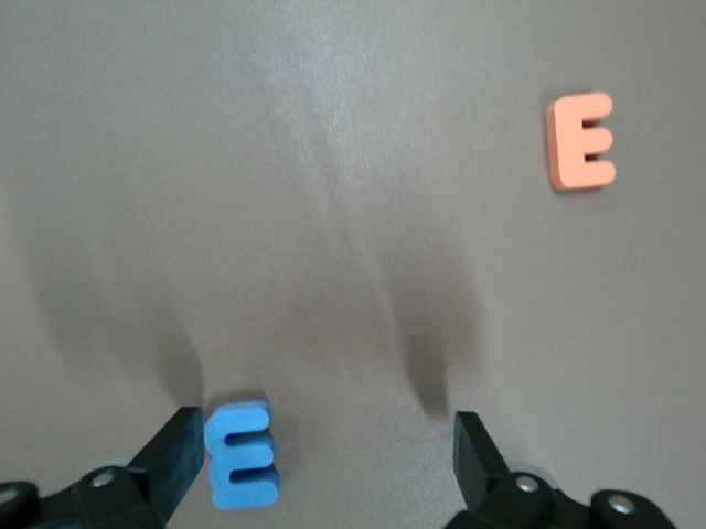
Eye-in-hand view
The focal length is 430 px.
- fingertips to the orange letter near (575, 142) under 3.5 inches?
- Nope.
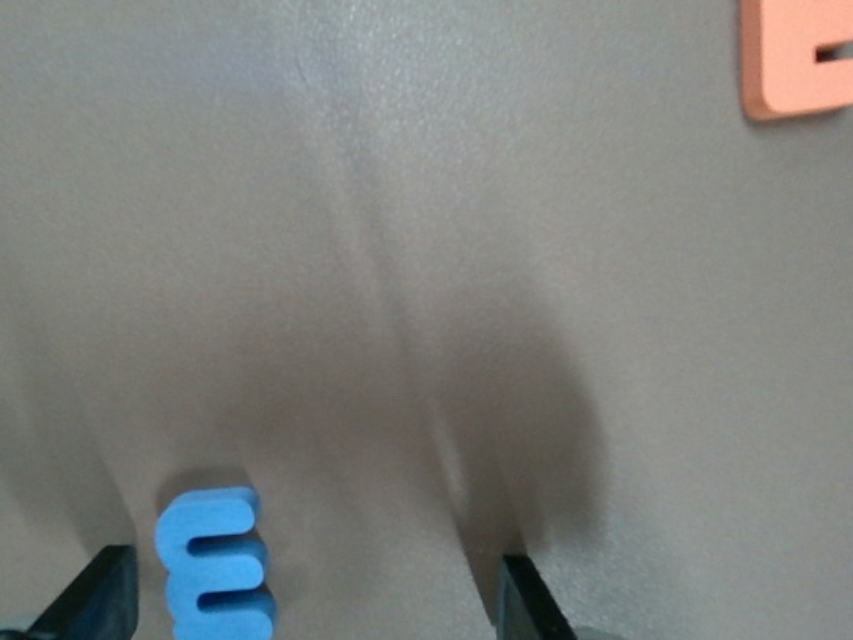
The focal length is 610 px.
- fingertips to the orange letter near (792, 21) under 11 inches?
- Yep.
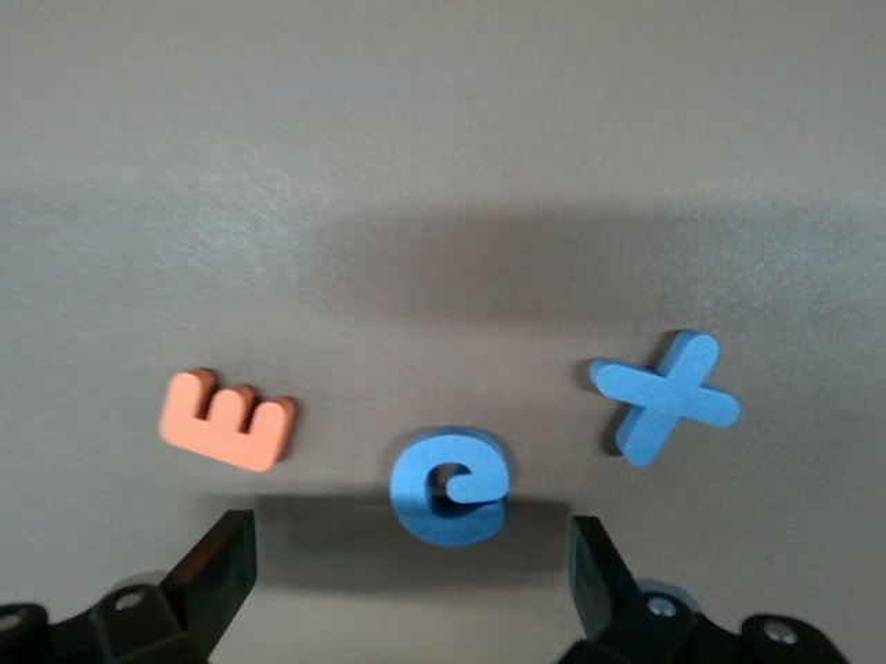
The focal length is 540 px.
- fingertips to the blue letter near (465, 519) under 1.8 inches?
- Yep.
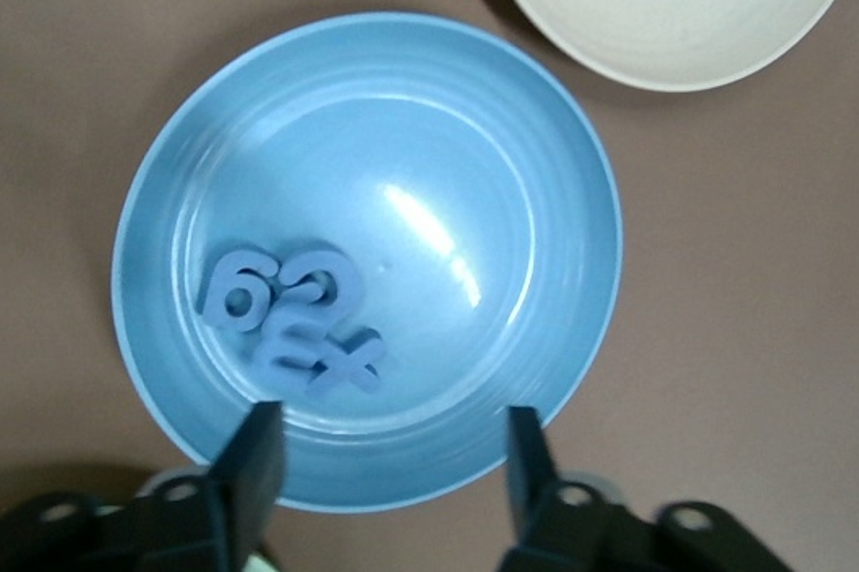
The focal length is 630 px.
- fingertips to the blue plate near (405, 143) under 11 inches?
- Yep.
